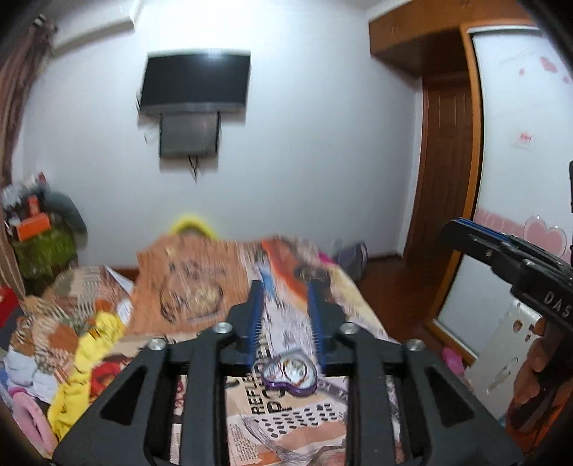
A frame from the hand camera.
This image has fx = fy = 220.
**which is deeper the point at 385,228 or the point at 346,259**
The point at 385,228.

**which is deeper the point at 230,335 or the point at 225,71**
The point at 225,71.

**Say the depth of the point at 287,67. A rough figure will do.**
1.3 metres.

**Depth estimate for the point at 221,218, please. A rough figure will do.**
1.5 metres.

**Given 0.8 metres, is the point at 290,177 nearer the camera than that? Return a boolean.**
False

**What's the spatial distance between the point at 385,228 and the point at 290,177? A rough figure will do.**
1.2 metres.

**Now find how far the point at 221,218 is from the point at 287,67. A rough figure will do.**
1.2 metres.

